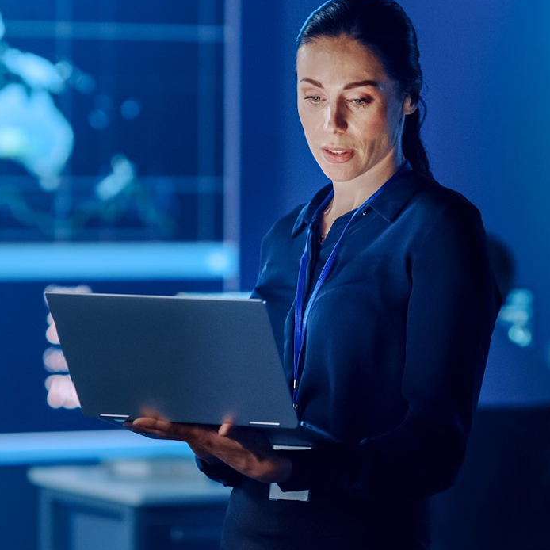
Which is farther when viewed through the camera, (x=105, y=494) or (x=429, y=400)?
(x=105, y=494)

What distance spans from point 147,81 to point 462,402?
530 centimetres

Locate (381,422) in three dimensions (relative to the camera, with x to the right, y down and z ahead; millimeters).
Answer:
(153, 212, 2874)

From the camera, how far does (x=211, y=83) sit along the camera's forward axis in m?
8.04

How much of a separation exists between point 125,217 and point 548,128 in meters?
1.90

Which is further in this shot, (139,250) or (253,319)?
(139,250)

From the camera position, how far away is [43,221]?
7.84 metres

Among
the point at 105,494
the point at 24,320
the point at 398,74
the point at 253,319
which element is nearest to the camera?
the point at 253,319

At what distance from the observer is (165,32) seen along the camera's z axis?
7908mm

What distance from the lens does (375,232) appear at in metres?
2.97

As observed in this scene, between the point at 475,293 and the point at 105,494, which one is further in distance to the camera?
the point at 105,494

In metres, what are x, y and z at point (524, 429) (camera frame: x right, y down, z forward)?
(0.73, 0.46, 5.90)

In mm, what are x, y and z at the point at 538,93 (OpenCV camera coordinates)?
(1129, -779, 8579)

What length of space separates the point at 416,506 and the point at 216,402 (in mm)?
507

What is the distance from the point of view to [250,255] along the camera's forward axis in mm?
3857

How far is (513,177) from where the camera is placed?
823cm

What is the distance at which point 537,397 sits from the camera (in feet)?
27.0

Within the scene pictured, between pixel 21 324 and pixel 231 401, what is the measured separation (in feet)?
17.1

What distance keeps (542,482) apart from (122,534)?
1410 millimetres

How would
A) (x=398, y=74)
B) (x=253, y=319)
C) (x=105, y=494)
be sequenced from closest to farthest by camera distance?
(x=253, y=319), (x=398, y=74), (x=105, y=494)

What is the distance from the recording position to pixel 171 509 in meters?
6.40

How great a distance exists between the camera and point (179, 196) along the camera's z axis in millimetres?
8070

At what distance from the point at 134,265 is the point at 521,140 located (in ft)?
5.97
